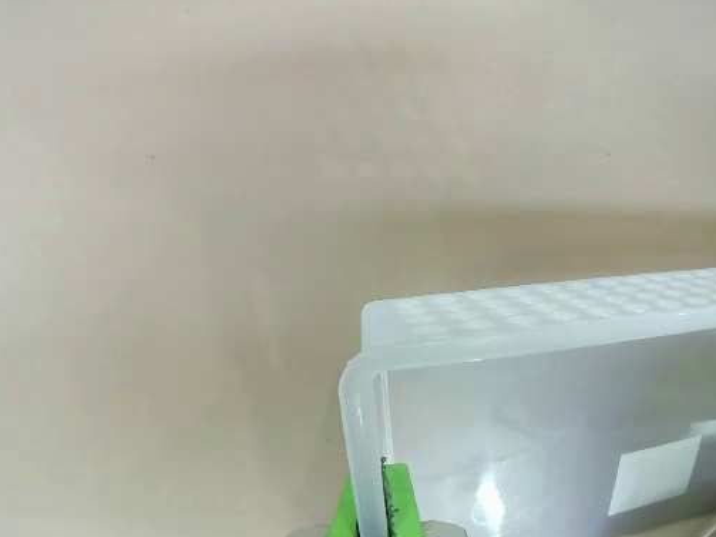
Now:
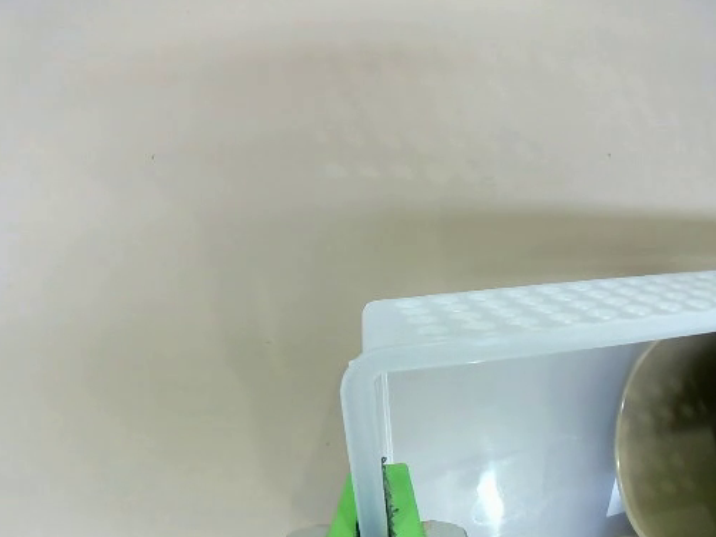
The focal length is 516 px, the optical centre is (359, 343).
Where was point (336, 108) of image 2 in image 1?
[335, 108]
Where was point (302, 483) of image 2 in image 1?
[302, 483]
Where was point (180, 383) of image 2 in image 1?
[179, 383]
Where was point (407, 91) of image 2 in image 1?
[406, 91]
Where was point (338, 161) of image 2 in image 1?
[337, 161]
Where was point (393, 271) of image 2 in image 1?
[392, 270]
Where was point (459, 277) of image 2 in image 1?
[458, 276]
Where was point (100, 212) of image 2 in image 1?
[100, 213]
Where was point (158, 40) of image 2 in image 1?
[158, 41]
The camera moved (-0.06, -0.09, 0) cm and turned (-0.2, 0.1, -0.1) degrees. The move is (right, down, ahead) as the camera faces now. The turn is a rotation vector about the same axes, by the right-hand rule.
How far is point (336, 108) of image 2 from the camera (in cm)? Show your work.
Match in image 1: (335, 108)
Lens distortion: too large to triangulate
Estimated depth ≈ 18.1 cm
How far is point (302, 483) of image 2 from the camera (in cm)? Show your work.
Match in image 1: (302, 483)
Lens distortion: small
Corrected for the turn = (302, 483) rotated by (0.2, -0.1, 0.1) degrees = (301, 481)
Parallax in y = 481 − 483 = -2 px, too small to triangulate
Estimated depth ≈ 24.2 cm
